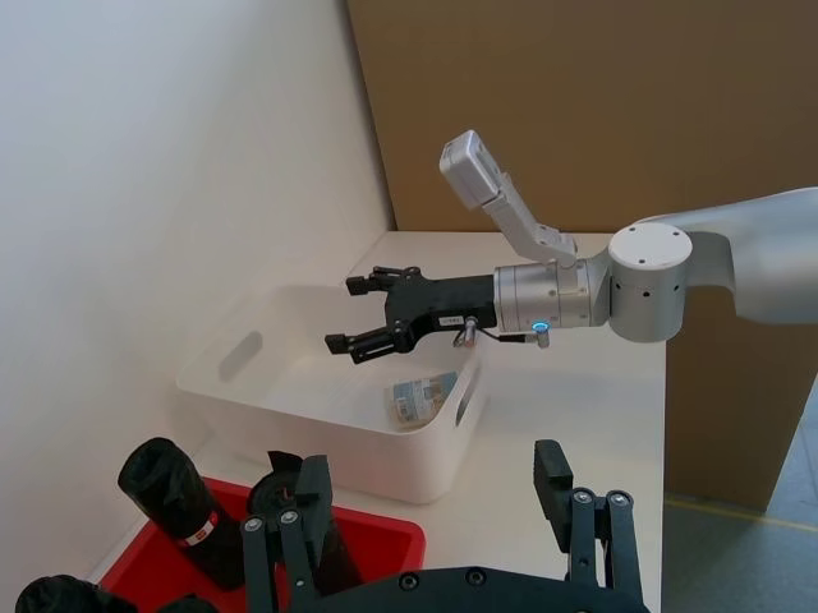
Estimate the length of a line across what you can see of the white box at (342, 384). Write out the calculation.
Actual size ≈ 31.7 cm
Edge pixels: (211, 344), (474, 425)
Size in pixels = √((474 − 211)² + (425 − 344)²) = 275 px
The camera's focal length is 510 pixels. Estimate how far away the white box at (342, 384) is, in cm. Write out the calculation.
Distance = focal length × actual size ÷ size in pixels = 510 × 31.7 ÷ 275 = 58.8 cm
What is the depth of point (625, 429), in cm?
51.1
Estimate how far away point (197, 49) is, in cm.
56.8
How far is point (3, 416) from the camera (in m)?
0.408
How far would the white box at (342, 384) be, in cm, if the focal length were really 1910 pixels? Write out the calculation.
Distance = focal length × actual size ÷ size in pixels = 1910 × 31.7 ÷ 275 = 220.2 cm
